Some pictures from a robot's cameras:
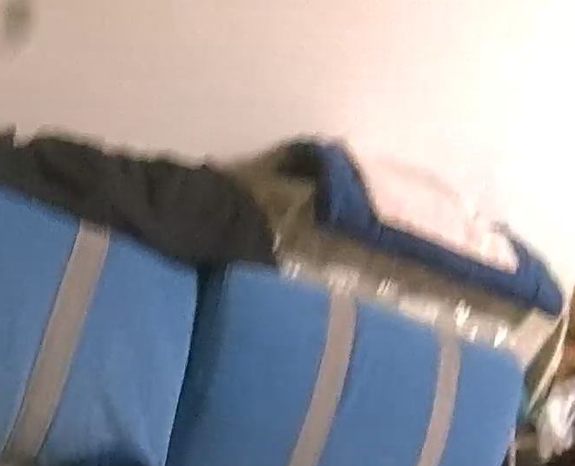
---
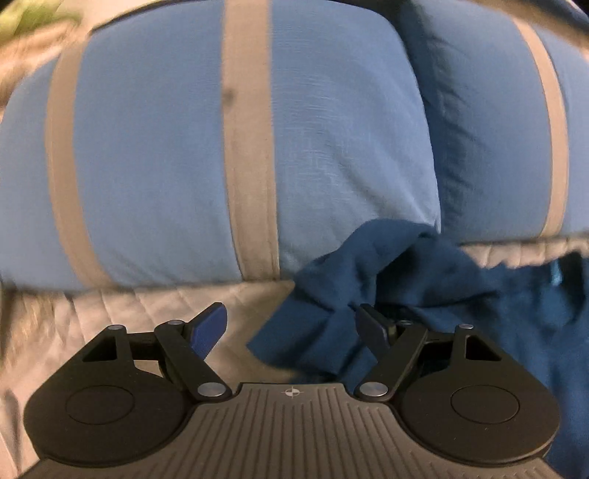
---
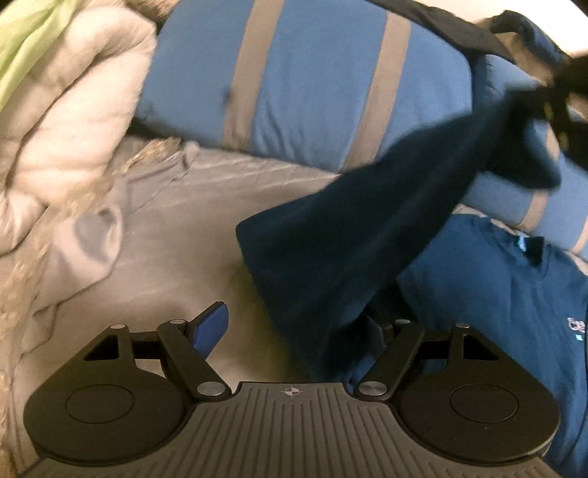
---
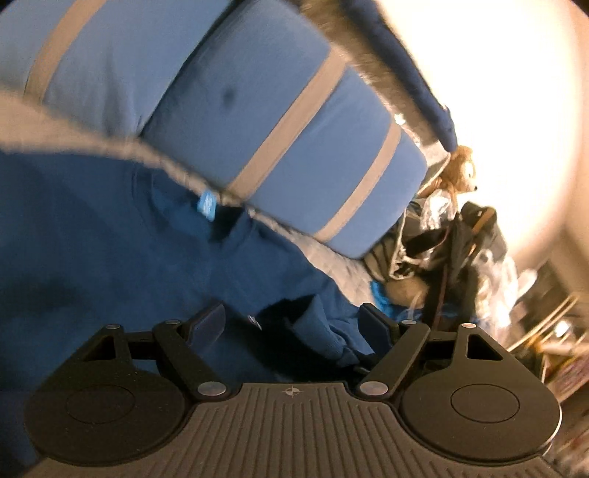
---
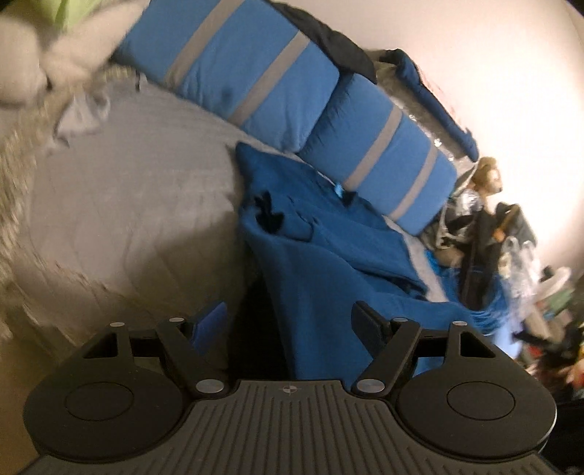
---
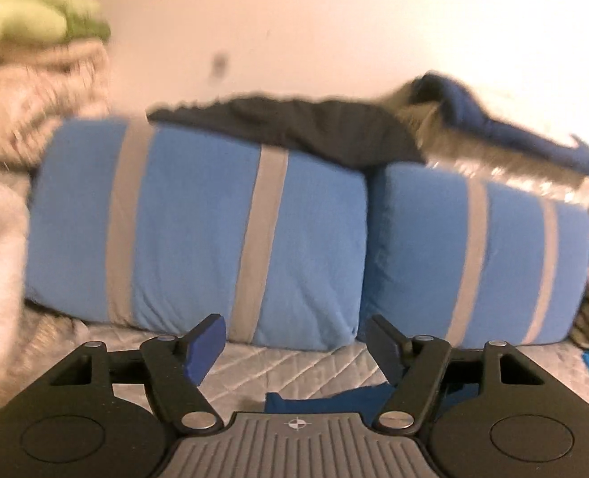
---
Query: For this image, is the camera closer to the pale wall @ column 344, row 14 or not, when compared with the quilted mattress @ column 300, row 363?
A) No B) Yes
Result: A
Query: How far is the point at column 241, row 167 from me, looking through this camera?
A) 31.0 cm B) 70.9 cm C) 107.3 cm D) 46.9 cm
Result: D
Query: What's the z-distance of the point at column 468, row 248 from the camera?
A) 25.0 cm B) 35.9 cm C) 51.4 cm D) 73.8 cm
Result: C
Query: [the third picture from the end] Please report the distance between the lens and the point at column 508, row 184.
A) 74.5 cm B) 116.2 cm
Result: B
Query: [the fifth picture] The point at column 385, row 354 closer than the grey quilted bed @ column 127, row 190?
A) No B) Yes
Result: B
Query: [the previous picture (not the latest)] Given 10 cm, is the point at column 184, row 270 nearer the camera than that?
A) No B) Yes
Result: A
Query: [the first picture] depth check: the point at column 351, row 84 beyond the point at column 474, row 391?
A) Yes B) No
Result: A
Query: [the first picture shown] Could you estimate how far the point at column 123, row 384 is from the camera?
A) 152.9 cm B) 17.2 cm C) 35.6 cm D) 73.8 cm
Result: D
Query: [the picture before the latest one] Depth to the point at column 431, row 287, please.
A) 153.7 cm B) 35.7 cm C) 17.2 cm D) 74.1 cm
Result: D
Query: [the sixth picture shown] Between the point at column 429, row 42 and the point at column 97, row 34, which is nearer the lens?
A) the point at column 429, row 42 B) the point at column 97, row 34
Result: B
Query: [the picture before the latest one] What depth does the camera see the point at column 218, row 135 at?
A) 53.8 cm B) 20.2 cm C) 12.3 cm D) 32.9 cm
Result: A
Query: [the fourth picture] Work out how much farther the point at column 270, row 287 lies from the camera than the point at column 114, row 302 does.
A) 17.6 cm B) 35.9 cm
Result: A
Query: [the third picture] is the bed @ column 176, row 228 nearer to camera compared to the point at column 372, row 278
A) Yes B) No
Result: B
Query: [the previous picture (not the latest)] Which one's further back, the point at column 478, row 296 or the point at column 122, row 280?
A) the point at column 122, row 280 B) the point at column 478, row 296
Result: B
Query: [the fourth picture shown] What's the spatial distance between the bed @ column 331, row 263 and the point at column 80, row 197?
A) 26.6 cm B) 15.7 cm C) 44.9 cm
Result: C
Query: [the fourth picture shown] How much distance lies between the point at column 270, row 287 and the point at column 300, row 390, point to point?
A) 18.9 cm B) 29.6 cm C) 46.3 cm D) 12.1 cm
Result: B
